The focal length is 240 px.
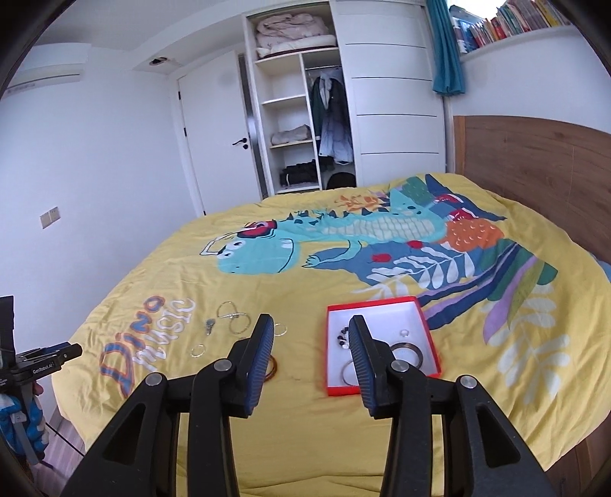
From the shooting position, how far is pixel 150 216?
1817 millimetres

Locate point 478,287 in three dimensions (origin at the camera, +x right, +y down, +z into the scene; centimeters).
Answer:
(43.3, 6.9, 49.5)

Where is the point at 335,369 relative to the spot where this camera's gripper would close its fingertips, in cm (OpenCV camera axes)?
(4.5, 17.2, 28.9)

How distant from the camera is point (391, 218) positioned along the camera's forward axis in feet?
3.109

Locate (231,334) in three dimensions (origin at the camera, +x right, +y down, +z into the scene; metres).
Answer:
(-0.194, 0.180, 0.532)

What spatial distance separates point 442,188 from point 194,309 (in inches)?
45.40

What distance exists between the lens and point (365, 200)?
119.1 cm

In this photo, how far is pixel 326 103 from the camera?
151.3 cm

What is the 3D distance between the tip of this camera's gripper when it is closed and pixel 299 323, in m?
0.425

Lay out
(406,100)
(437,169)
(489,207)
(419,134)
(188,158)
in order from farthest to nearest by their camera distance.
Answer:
(188,158) → (437,169) → (419,134) → (406,100) → (489,207)

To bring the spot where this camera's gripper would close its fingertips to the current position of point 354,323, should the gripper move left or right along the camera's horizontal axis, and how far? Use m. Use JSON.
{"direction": "right", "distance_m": 0.019}

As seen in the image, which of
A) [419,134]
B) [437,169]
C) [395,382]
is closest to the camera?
[395,382]

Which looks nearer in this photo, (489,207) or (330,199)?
(489,207)

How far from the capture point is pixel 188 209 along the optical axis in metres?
2.385

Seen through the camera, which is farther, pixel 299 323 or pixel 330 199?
pixel 330 199

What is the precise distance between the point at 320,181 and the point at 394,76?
40.91 inches

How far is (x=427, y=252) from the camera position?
27.07 inches

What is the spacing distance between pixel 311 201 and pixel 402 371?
1.260m

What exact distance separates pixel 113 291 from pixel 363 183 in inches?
68.24

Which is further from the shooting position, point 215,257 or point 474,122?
point 474,122

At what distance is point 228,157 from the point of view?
2.094 metres

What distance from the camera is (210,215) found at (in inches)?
58.13

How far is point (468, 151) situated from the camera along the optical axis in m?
1.127

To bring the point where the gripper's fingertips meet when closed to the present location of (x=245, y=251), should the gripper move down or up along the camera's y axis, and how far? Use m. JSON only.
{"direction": "up", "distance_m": 0.072}

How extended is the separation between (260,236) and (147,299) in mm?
535

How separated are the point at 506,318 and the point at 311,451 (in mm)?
485

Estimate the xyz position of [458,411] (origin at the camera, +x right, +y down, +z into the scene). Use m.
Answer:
(0.046, 0.047, 0.051)
